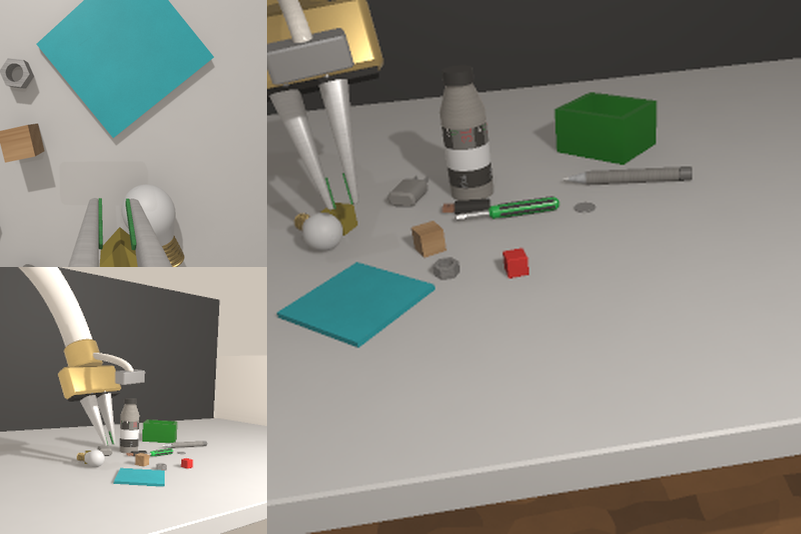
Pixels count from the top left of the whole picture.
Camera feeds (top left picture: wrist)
Compute the depth of the bulb @ (158,218) in camera coordinates.
Answer:
about 14.2 cm
How far apart are the tile @ (124,50) and the block @ (119,258) in real space, point to point?
Answer:
about 14.2 cm
please estimate depth for the spot at pixel (75,219)
Answer:
about 17.3 cm
